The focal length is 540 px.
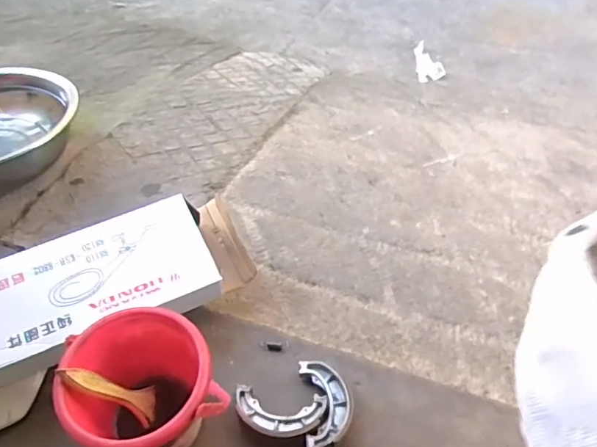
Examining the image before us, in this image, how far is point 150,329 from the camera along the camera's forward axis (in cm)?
58.7

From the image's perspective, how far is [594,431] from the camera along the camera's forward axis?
203 mm

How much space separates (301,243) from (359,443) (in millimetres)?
328

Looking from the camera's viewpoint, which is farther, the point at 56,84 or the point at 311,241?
the point at 56,84

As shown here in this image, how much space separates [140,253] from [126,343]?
0.13 metres

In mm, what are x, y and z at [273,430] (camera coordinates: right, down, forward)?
(-28, 236, 601)

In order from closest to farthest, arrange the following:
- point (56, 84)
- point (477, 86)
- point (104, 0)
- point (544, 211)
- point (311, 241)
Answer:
point (311, 241)
point (544, 211)
point (56, 84)
point (477, 86)
point (104, 0)

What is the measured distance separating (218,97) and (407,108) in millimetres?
442

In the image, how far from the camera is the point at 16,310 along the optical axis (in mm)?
615

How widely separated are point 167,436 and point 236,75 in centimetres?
104.2

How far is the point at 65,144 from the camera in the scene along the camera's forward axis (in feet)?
3.26

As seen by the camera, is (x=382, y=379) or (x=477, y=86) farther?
(x=477, y=86)

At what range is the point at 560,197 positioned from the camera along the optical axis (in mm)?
975

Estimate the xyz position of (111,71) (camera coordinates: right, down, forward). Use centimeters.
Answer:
(-47.7, -38.6, 135.1)

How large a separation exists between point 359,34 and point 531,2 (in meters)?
0.62

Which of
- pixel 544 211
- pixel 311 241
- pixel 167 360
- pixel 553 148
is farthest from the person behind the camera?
pixel 553 148

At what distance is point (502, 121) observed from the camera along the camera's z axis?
1250 millimetres

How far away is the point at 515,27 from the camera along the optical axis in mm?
1729

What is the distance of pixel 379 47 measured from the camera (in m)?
1.64

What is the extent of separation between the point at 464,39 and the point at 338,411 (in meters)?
1.40

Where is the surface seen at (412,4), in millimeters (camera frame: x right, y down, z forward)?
(374, -723, 1815)

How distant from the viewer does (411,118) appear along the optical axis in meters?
1.23

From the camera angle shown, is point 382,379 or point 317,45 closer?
point 382,379
